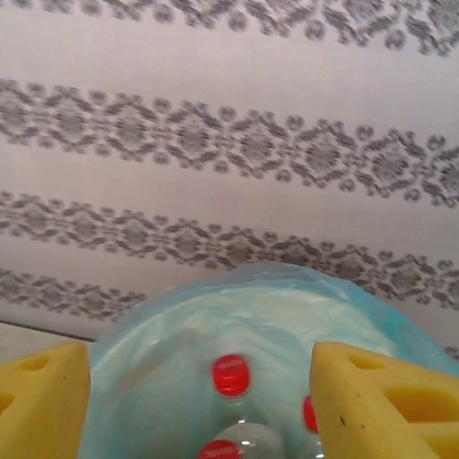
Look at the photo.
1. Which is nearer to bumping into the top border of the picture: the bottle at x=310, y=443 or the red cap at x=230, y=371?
The red cap
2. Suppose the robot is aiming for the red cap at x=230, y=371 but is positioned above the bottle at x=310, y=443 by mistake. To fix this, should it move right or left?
Left
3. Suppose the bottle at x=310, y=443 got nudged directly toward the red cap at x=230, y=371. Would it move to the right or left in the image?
Left
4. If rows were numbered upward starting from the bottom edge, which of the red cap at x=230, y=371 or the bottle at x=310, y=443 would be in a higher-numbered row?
The red cap
